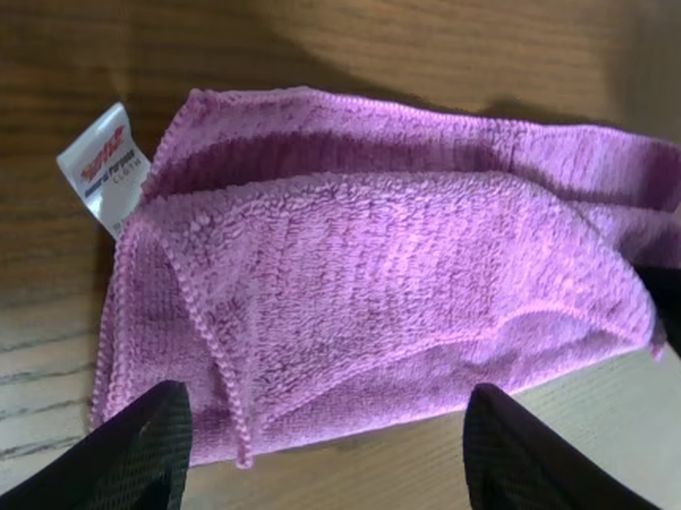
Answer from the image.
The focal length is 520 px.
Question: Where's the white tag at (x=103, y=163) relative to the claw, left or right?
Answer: left

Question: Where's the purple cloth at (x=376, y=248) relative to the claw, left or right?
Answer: right

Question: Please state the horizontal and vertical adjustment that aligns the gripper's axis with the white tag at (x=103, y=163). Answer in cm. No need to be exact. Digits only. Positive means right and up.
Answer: [-6, 3]

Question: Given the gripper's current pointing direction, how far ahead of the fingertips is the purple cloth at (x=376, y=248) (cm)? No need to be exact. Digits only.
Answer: 8

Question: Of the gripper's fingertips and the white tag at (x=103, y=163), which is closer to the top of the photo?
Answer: the white tag at (x=103, y=163)

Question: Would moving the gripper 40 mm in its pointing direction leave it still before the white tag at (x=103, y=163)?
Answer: yes

